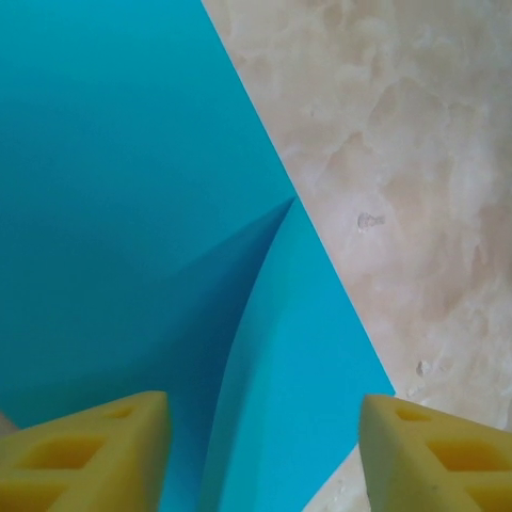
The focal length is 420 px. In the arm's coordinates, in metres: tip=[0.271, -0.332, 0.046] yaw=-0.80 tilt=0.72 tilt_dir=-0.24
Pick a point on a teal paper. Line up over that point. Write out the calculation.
Teal paper: pixel (111, 194)
Where the gripper would land: (203, 373)
Offset right in the picture ≈ -0.023 m
Offset up in the picture ≈ 0.049 m
Picture right, in the arm's axes = (cos(yaw), sin(yaw)) = (cos(-0.80), sin(-0.80)) = (0.697, -0.717)
Picture up, in the arm's axes = (-sin(yaw), cos(yaw)) = (0.717, 0.697)
Move = offset right × picture right + offset up × picture up = -0.023 × (0.697, -0.717) + 0.049 × (0.717, 0.697) = (0.019, 0.051) m
New position = tip + move = (0.271, -0.332) + (0.019, 0.051) = (0.290, -0.281) m
Distance to move = √(0.019² + 0.051²) = 0.054 m
Lined up already (within 0.02 m)? 0.054 ≥ 0.02, so no
